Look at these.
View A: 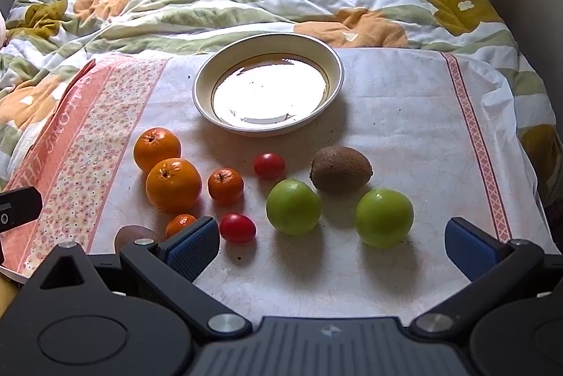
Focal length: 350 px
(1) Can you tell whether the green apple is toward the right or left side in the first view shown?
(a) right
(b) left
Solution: (a) right
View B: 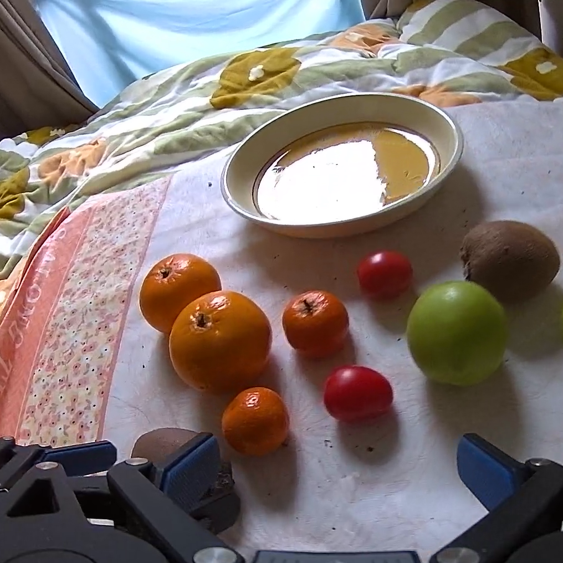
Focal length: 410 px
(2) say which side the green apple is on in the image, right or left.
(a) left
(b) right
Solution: (b) right
